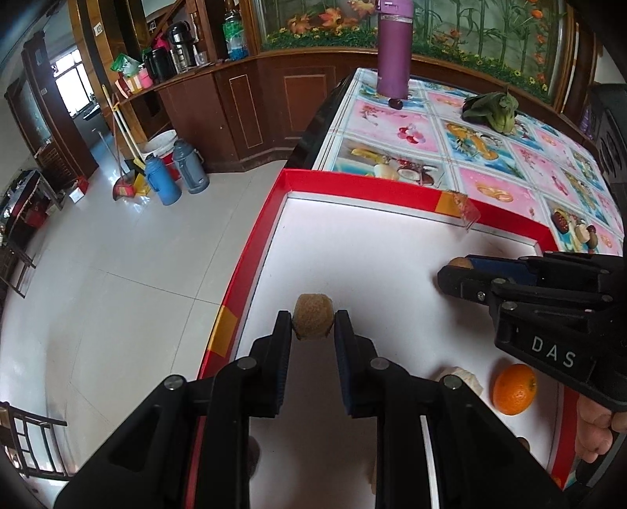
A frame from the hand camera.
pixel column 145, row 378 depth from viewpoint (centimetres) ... 77.5
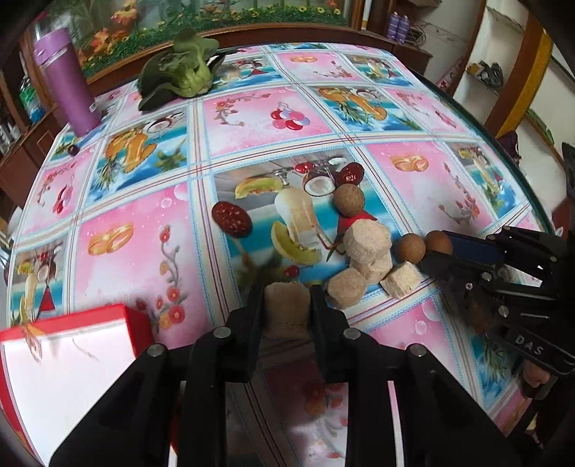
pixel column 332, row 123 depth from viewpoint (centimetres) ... 21.1
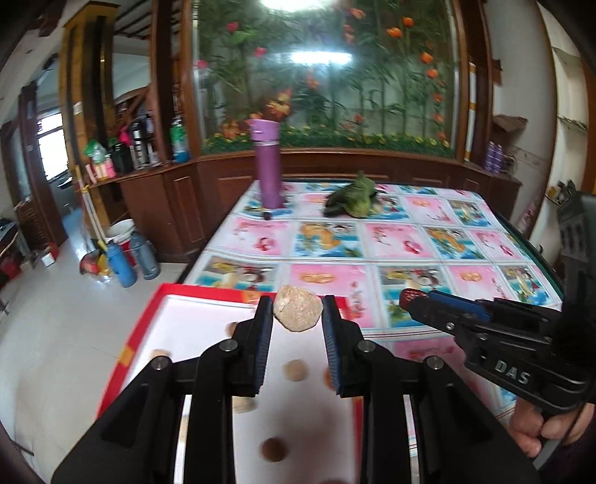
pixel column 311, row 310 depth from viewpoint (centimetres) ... 11.4
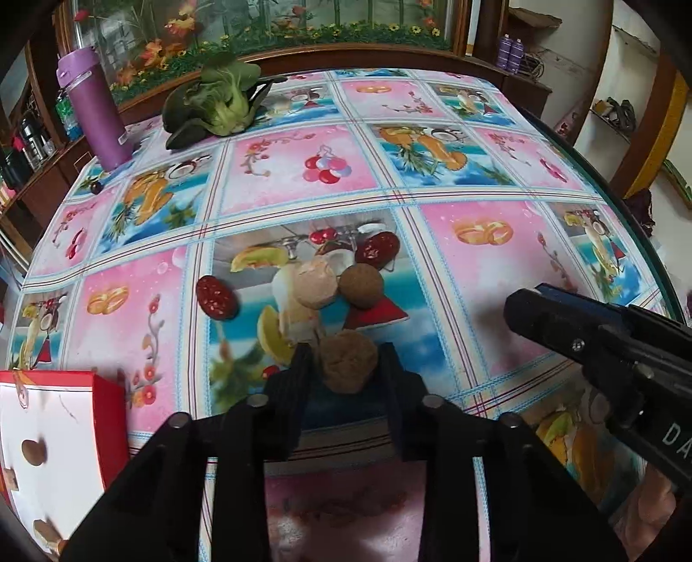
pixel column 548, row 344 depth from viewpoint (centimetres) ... 7.7
